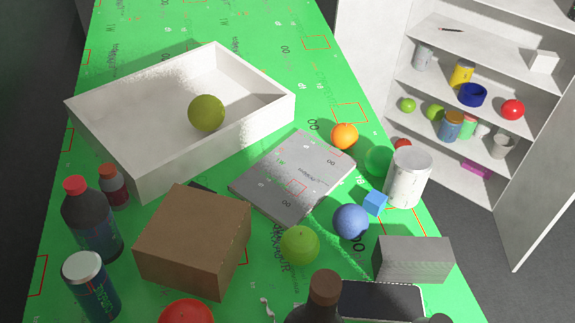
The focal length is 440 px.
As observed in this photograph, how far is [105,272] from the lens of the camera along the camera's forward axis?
0.615m

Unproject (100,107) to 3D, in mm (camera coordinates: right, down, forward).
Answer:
(-424, -123, 988)

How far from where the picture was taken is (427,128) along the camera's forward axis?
75.07 inches

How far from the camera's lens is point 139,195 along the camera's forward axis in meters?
0.813

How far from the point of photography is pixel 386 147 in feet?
2.911

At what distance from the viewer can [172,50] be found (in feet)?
4.019

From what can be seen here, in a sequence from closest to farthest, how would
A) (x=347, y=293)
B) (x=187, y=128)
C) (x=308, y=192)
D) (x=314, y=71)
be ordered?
1. (x=347, y=293)
2. (x=308, y=192)
3. (x=187, y=128)
4. (x=314, y=71)

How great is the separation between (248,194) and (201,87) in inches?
15.27

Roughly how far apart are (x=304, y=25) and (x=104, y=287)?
1013 millimetres

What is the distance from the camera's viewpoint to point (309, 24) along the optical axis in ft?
4.502

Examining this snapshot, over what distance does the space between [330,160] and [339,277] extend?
0.530m

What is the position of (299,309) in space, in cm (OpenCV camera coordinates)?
(1.3, 16.0, 46.9)

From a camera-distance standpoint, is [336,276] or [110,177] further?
[110,177]

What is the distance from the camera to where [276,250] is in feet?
2.554

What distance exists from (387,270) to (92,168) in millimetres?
617

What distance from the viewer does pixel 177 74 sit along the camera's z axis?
3.573 ft

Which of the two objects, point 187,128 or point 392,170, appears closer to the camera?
point 392,170
